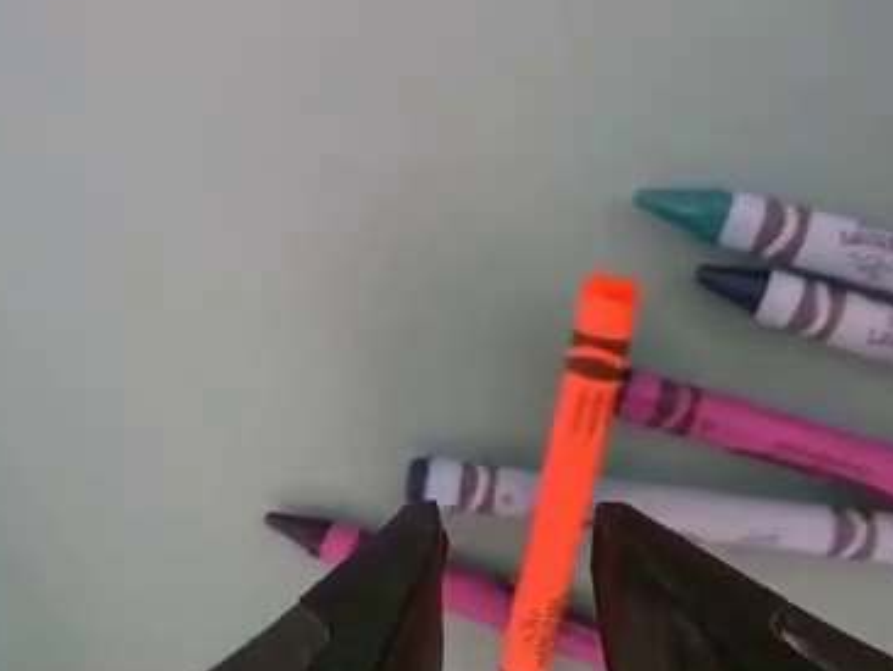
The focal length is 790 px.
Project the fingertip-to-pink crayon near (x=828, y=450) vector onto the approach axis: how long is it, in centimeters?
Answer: ~1.8 centimetres.
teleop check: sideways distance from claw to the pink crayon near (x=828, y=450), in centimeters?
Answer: 5.0 centimetres right.
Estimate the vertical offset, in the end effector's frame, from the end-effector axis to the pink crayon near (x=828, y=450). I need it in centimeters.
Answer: 0.6 centimetres up.
